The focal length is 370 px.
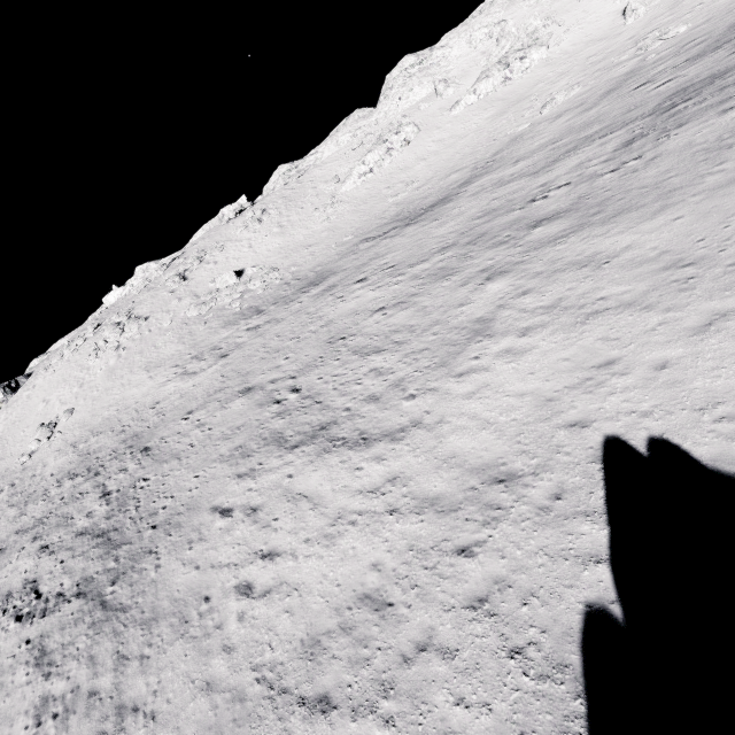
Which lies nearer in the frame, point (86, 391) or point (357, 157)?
point (86, 391)

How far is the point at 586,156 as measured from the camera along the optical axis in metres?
19.9

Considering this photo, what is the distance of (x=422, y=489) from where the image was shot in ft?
33.1

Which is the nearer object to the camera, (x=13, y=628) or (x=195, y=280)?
(x=13, y=628)

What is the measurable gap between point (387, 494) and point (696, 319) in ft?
30.0

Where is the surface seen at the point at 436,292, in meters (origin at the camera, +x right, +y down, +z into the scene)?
(3.32, -3.59, 17.55)

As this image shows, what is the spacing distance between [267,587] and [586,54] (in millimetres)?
51236

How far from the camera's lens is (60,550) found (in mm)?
16156

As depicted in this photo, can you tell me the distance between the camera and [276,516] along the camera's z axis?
11891 millimetres

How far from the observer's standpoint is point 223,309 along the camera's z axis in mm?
35531

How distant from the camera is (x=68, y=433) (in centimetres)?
3112

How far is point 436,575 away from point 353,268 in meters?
23.3

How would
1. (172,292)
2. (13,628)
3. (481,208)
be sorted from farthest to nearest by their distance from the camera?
(172,292), (481,208), (13,628)

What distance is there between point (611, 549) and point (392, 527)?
4865 millimetres

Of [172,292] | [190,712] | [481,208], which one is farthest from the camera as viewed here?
[172,292]

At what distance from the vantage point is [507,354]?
12195 millimetres

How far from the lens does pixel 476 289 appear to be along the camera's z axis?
1594cm

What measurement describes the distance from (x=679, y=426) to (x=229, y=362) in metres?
23.6

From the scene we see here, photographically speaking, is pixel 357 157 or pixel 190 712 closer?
pixel 190 712

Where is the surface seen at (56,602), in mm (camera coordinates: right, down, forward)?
(-11359, 8587, 13438)

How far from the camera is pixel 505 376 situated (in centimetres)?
1155

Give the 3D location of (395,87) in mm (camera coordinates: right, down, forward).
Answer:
(4206, -41804, 54938)

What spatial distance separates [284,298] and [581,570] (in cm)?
2832
